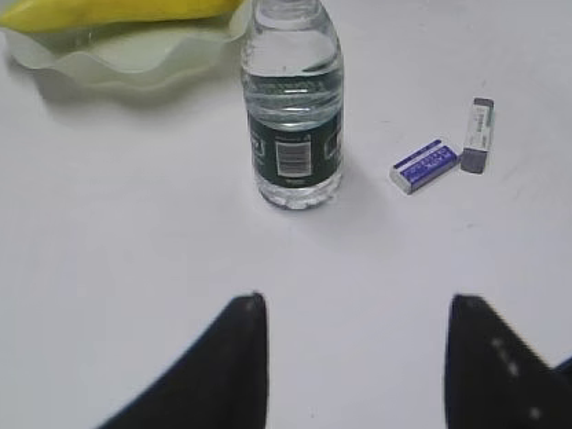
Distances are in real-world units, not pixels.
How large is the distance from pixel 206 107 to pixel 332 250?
6.18 inches

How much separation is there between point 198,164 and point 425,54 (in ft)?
0.671

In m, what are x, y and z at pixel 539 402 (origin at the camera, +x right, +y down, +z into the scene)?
(0.031, 0.023, 0.083)

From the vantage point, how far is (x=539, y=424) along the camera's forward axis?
0.256 feet

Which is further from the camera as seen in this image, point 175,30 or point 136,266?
point 175,30

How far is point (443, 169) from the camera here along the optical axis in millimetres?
452

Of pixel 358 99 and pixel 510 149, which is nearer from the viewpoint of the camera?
pixel 510 149

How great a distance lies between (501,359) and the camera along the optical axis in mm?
93

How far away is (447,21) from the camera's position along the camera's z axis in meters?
0.554

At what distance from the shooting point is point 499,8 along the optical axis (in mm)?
561

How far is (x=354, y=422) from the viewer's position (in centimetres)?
35.9

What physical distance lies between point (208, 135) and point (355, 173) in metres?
0.111

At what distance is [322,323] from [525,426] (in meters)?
0.318

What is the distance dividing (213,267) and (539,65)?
11.86 inches

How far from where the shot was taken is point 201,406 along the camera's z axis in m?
0.085

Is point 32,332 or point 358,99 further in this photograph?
point 358,99

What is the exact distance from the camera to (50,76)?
0.533 metres

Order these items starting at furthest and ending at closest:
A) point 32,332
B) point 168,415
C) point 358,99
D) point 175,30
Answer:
point 175,30 > point 358,99 > point 32,332 > point 168,415

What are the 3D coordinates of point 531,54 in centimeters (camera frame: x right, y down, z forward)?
(19.7, -12.8, 52.4)

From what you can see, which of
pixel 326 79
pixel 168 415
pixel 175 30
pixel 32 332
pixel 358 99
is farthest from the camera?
pixel 175 30

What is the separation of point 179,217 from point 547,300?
0.233 m

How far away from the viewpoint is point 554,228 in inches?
16.66

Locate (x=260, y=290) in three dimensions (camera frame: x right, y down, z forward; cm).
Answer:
(-1.5, 4.5, 40.9)
